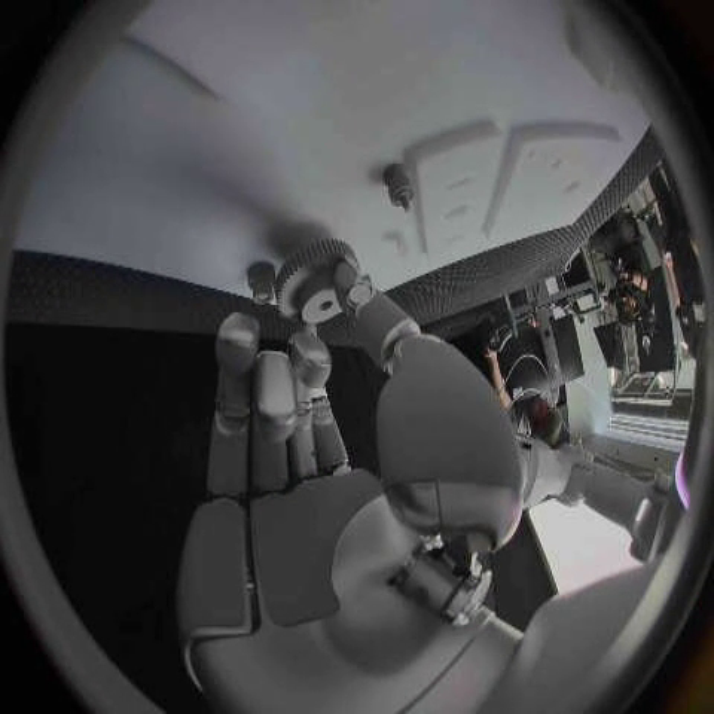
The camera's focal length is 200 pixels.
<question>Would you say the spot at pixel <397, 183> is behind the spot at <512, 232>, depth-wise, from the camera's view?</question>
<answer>no</answer>
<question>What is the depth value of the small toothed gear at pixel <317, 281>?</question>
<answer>11.8cm</answer>
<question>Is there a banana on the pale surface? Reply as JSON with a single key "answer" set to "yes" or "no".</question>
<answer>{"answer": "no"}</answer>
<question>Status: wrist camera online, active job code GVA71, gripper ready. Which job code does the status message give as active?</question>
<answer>GVA71</answer>
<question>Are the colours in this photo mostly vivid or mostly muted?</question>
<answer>Mostly muted</answer>
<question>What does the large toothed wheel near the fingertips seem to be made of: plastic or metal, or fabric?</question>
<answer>Plastic or metal</answer>
